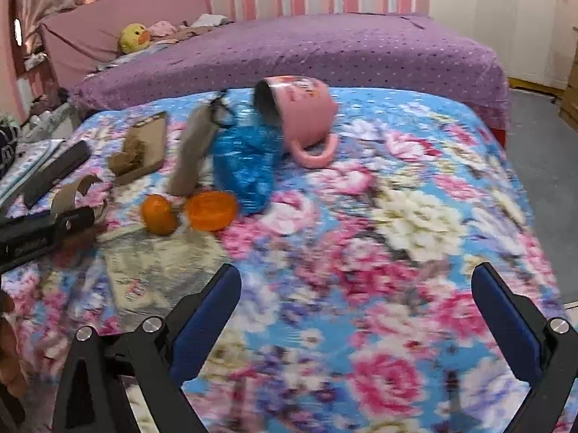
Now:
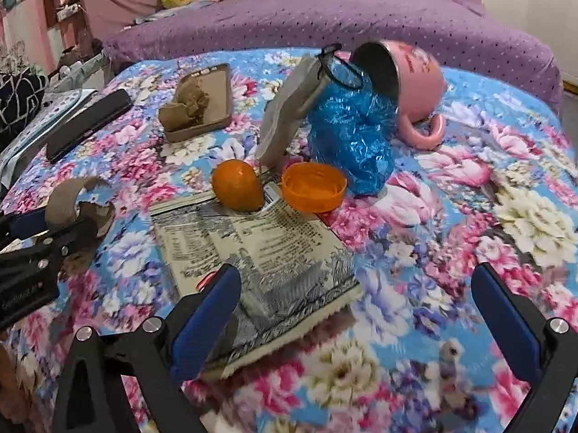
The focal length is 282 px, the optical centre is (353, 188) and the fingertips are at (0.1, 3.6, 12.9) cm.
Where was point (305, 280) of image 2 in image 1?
[195, 280]
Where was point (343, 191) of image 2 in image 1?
[231, 211]
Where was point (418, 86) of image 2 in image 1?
[302, 113]
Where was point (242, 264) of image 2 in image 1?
[155, 272]
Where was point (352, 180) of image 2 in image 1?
[241, 202]
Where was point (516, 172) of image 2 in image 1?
[403, 175]
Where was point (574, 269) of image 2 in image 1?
[458, 261]
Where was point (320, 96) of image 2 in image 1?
[215, 136]
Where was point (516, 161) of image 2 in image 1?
[406, 165]
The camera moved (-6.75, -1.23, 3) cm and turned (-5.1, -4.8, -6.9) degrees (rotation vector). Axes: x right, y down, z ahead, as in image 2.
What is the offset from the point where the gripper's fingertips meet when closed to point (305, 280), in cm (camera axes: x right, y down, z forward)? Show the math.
Same point in image 1: (195, 280)
Lens distortion: too large to triangulate
Depth by eye ~ 13.0 cm
Right of the camera ~ -2.3 cm
Down from the camera ~ 4.5 cm
From the fingertips = (right, down, depth) - fingertips = (-2.3, 4.5, 13.0) - (0.1, 3.6, 12.9) = (-2.4, 0.9, 0.1) cm
Is that point where the fingertips would close? maybe
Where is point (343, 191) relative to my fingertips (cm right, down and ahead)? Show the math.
Same point in image 1: (231, 211)
Lens distortion: too large to triangulate
Depth by eye ~ 17.0 cm
Right of the camera = (x - centre x) * depth / focal length = (343 - 353) * 17.0 / 282 = -0.6 cm
Down from the camera = (y - centre y) * depth / focal length = (191 - 188) * 17.0 / 282 = 0.2 cm
From the fingertips = (right, down, depth) - fingertips = (-0.6, 0.2, 17.0) - (0.1, 3.6, 12.9) = (-0.7, -3.4, 4.1) cm
Is that point where the fingertips would close? no
